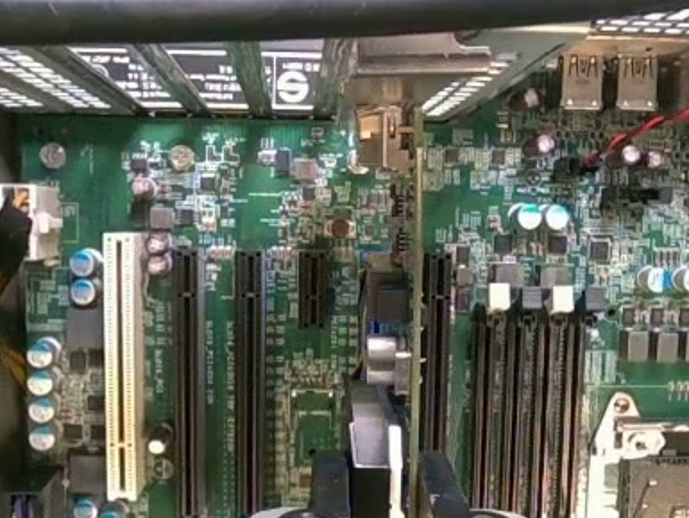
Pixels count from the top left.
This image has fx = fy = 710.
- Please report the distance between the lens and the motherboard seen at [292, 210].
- 23.6 cm
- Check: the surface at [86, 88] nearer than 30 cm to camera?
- yes
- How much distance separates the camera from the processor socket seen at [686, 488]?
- 24.7 cm
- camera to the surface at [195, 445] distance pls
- 23.2 cm
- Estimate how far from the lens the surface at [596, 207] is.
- 24.2 cm
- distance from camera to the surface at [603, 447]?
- 24.2 cm
